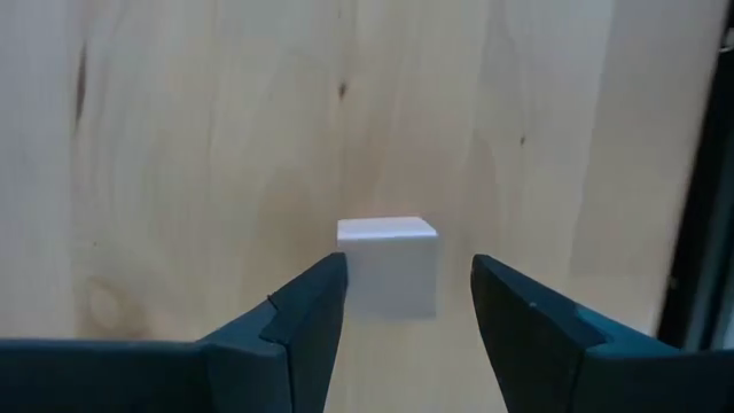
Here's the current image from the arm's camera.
Along the line the hand is pointing, how far ahead of the fingertips does the pale block lie?
1.4 centimetres
What is the lateral distance, with direction, from the gripper tips to the pale block?
left 0.4 centimetres
For the gripper to line up with the pale block, what vertical move in the end effector's frame is needed?
up 0.3 centimetres
